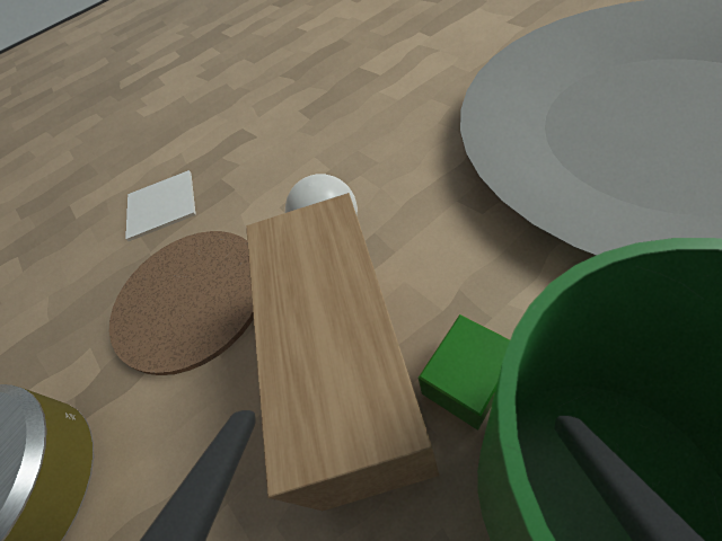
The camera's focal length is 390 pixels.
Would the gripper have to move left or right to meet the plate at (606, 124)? right
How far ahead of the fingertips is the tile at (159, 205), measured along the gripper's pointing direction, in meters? about 0.196 meters
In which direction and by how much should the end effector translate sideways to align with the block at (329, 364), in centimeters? left by 2.1 centimeters
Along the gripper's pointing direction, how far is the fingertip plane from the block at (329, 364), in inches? about 1.3 inches
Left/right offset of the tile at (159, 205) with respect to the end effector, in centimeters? left by 15.5 centimeters
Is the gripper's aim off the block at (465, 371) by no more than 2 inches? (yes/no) yes
